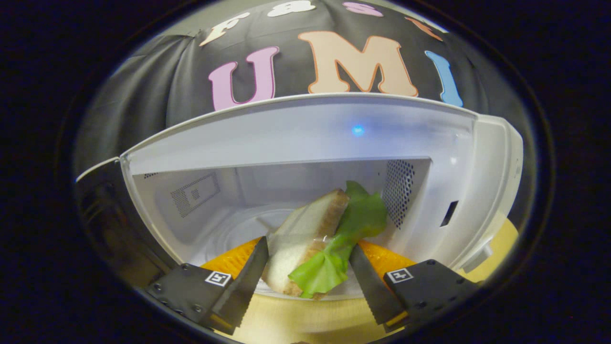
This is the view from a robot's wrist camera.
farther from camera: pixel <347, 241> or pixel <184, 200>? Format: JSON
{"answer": "pixel <184, 200>"}

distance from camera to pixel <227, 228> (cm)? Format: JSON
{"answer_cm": 24.5}

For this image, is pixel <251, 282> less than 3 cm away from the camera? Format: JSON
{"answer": false}

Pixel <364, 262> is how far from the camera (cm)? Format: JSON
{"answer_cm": 9.2}

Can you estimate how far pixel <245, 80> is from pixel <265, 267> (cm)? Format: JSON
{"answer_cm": 53.4}

